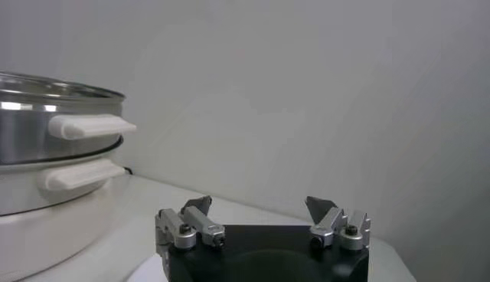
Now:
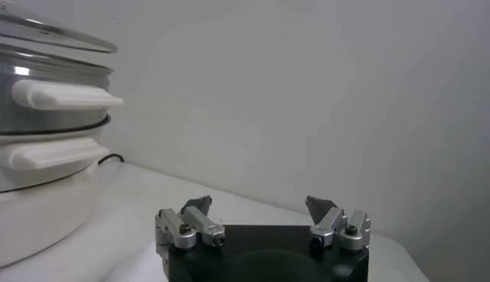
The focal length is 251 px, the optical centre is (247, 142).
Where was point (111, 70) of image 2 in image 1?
[124, 98]
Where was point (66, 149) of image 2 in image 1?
[89, 171]
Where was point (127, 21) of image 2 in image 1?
[134, 44]
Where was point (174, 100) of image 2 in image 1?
[179, 116]
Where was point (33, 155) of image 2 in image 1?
[65, 178]
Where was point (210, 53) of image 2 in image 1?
[211, 72]
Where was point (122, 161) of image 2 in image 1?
[131, 173]
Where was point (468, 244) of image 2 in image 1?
[457, 245]
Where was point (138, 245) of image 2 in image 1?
[151, 252]
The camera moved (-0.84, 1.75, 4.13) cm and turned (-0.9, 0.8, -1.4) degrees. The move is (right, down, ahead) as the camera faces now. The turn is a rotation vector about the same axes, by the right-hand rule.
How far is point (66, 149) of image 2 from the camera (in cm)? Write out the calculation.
In image 1: (89, 171)
Lens distortion: small
With the camera's turn undone = (89, 171) rotated by (0.9, -0.8, 1.4) degrees = (84, 163)
Parallax in x = 84 - 66 = 18 px
Pixels from centre = 84 - 247 = -163 px
Depth = (focal length * move right - pixels from centre * move ahead) / parallax = (251 * (-0.84) - (-163) * 4.13) / 18 = (-210.84 - (-673.19)) / 18 = 462.35 / 18 = 25.7 cm
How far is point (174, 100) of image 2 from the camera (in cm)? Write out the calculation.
In image 1: (179, 116)
Lens distortion: small
With the camera's turn undone = (179, 116) rotated by (0.9, -0.8, 1.4) degrees = (176, 110)
Parallax in y = 110 - 100 = 10 px
Pixels from centre = 110 - 142 = -32 px
Depth = (focal length * move down - pixels from centre * move ahead) / parallax = (251 * 1.75 - (-32) * 4.13) / 10 = (439.25 - (-132.16)) / 10 = 571.41 / 10 = 57.1 cm
